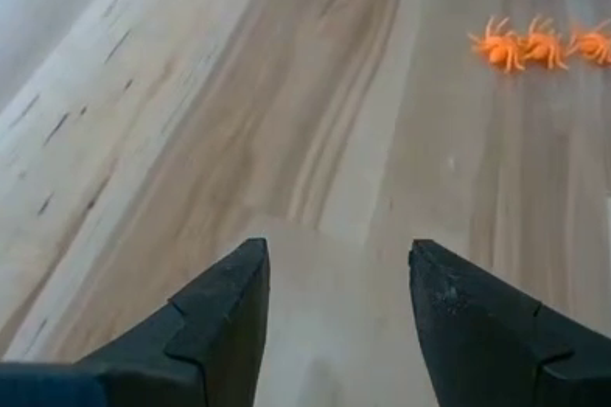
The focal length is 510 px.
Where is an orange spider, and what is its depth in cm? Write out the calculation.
Location: (498, 47)
Endpoints: (477, 52), (518, 39)
Span in the image = √((518 − 477)² + (52 − 39)²) = 43 px
True span ≈ 2.1 cm
Distance from the camera = focal length × true span ÷ span in the image = 510 × 2.1 ÷ 43 = 24.9 cm
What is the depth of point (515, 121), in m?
0.21
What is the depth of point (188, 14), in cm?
21.5
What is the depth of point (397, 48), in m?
0.22
